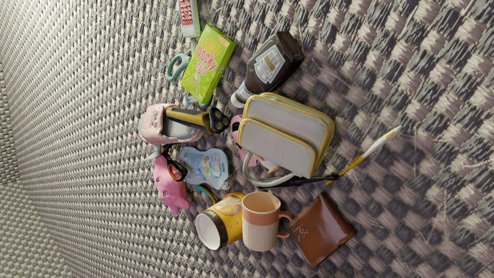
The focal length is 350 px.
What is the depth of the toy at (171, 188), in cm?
104.0
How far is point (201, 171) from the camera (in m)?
0.906
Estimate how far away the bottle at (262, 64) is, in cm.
69.7
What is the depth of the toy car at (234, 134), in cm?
78.8
